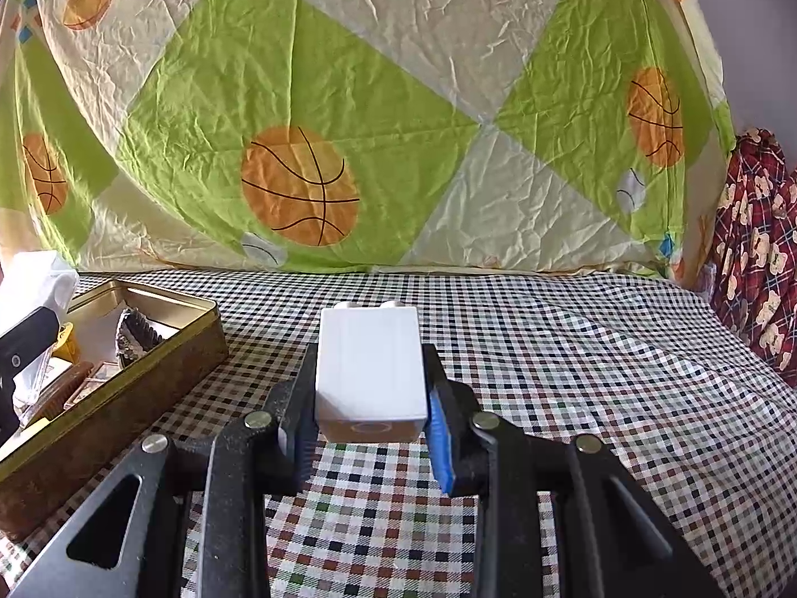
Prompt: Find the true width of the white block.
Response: It measures about 1.2 inches.

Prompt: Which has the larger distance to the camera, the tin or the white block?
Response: The tin, I'd say.

